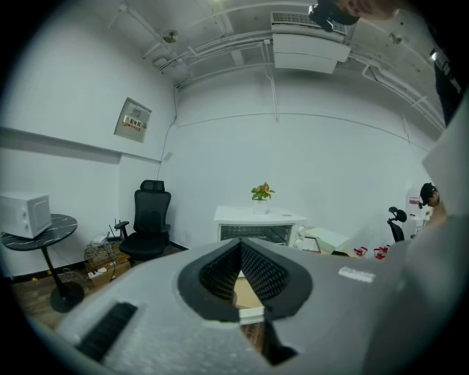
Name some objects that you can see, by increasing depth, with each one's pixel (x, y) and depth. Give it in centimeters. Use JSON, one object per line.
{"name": "potted plant", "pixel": [260, 193], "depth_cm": 50.6}
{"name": "white microwave", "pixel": [280, 226], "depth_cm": 53.1}
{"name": "black office chair", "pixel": [149, 239], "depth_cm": 105.2}

